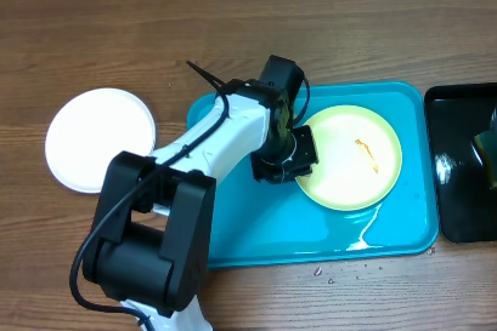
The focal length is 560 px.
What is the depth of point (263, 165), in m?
0.834
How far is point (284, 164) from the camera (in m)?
0.810
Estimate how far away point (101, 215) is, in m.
0.482
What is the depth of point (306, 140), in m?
0.833
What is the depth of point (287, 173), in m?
0.827
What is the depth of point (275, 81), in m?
0.744
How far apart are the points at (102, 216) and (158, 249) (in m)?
0.056
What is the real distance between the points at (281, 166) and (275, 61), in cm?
15.9
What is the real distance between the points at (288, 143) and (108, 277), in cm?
34.8
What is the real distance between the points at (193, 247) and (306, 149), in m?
0.363
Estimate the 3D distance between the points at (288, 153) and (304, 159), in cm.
3.4
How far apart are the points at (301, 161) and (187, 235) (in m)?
0.361
